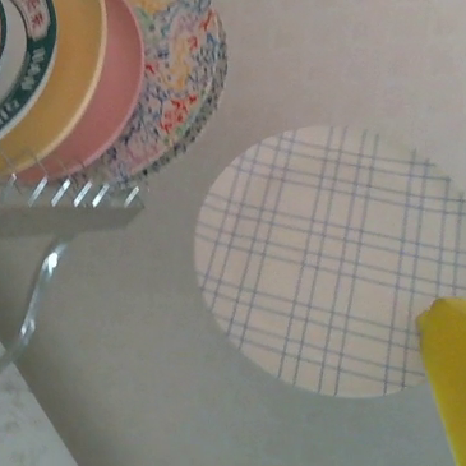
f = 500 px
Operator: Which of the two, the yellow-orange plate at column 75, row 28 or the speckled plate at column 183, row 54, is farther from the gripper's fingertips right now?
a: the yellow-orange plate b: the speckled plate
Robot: b
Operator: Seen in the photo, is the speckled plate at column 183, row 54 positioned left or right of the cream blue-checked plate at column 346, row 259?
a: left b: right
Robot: a
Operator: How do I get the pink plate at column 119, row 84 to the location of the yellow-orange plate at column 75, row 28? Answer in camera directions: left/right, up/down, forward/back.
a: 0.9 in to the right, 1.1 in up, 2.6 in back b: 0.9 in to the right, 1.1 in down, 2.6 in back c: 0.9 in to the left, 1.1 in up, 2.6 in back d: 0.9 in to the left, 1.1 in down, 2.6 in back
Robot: c
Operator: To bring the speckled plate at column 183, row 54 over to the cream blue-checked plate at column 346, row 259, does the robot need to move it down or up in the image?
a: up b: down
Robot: b
